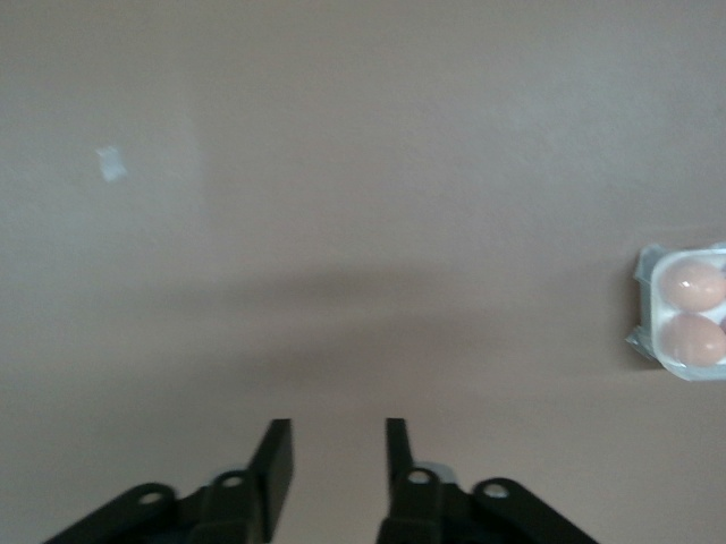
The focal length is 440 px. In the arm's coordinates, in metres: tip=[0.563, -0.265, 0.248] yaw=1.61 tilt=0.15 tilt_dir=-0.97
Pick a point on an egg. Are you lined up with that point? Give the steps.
Egg: at (694, 286)
Where the gripper would land: (390, 297)
Offset right in the image ≈ 0.237 m
Offset up in the image ≈ 0.020 m
Image right, in the arm's axes = (cos(yaw), sin(yaw)) = (cos(1.61), sin(1.61)) = (-0.039, 0.999)
Image up, in the arm's axes = (-sin(yaw), cos(yaw)) = (-0.999, -0.039)
Move = offset right × image right + offset up × image up = 0.237 × (-0.039, 0.999) + 0.020 × (-0.999, -0.039) = (-0.029, 0.236) m
Target = tip + move = (0.563, -0.265) + (-0.029, 0.236) = (0.534, -0.029) m
Distance to move = √((-0.029)² + 0.236²) = 0.238 m
Lined up (within 0.02 m)? 0.238 ≥ 0.02, so no
